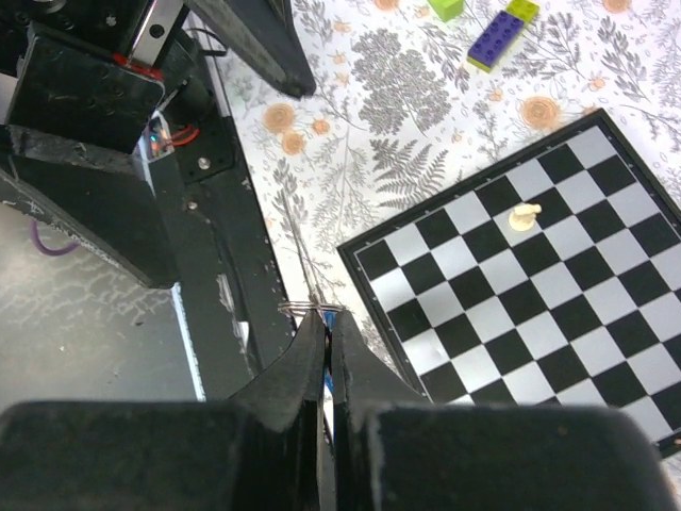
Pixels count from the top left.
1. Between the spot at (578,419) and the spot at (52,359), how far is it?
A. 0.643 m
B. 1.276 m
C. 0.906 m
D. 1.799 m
A.
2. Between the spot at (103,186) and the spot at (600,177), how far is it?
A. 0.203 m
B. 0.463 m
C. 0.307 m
B.
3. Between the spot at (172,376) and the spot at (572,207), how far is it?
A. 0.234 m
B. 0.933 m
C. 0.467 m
C.
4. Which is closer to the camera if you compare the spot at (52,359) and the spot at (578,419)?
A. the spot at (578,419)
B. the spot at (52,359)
A.
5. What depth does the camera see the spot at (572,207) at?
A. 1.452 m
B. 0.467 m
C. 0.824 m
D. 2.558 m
B.
